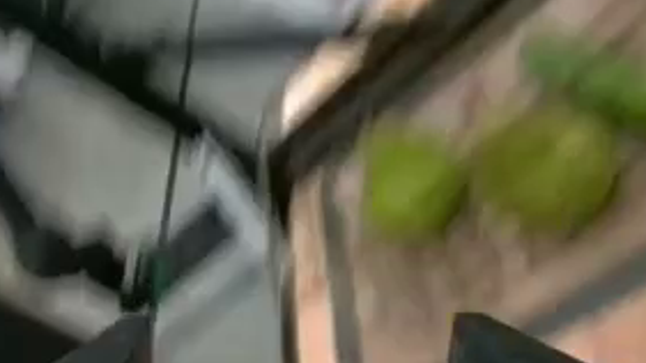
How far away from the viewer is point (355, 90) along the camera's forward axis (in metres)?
0.71

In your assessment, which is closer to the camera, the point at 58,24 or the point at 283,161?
the point at 58,24

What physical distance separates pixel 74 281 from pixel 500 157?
0.53m

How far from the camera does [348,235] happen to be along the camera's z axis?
2.094 feet

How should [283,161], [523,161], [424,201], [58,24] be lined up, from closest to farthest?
[523,161] → [424,201] → [58,24] → [283,161]

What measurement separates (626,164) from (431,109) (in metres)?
0.21

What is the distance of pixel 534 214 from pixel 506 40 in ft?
0.68

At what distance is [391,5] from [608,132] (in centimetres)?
32.5

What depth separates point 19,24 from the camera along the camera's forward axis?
59.8 cm

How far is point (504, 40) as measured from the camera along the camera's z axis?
61.3cm

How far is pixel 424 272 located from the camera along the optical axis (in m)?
0.54

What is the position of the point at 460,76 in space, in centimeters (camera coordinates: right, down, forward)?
(11.0, -8.5, 63.3)

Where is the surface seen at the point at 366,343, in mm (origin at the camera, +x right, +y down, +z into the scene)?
(30, 120, 550)

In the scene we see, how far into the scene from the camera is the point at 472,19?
2.116 feet

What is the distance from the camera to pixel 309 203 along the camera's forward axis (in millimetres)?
713

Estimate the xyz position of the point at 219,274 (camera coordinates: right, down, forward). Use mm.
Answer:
(-112, 99, 779)

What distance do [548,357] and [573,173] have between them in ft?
1.17

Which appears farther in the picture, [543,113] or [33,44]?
[33,44]

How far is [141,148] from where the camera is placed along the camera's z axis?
381.7 cm

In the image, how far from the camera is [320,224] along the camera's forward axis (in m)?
0.68

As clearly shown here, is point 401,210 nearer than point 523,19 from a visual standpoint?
Yes

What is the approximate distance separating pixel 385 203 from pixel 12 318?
207.0 cm

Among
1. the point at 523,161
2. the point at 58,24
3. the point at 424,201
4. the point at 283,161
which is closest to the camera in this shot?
the point at 523,161
